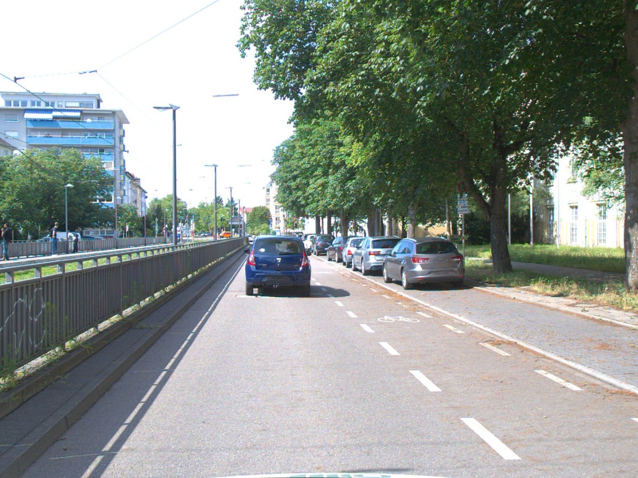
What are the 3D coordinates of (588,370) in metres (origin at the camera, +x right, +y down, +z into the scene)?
(3.17, 1.48, 7.67)

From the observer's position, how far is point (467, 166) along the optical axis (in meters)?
21.3

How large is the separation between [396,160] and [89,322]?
14082 mm

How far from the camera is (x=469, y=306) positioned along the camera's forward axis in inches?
556

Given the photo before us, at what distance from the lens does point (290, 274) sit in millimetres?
15802

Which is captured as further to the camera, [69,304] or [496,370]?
[496,370]

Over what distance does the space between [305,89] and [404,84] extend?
4.45 m

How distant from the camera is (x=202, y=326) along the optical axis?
10866 millimetres

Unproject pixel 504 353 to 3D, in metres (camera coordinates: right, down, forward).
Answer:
(2.51, 1.47, 8.78)

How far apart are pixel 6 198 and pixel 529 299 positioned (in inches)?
2095

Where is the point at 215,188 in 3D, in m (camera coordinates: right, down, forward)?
(-5.10, -2.39, 31.58)

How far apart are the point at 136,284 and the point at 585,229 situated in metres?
46.8

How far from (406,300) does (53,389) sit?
1088 centimetres

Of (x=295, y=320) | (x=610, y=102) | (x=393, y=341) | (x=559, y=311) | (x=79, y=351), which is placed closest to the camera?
(x=79, y=351)

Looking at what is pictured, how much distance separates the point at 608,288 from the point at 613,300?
134 centimetres

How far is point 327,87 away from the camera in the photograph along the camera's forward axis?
58.4 ft

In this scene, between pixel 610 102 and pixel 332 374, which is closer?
pixel 332 374

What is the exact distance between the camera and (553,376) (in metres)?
7.26

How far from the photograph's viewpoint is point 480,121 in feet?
72.9

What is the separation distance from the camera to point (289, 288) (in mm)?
16210

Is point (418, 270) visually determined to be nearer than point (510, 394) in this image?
No

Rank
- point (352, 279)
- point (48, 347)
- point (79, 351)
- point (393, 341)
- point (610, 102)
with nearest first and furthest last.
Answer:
point (48, 347)
point (79, 351)
point (393, 341)
point (610, 102)
point (352, 279)

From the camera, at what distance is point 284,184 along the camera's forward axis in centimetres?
7698
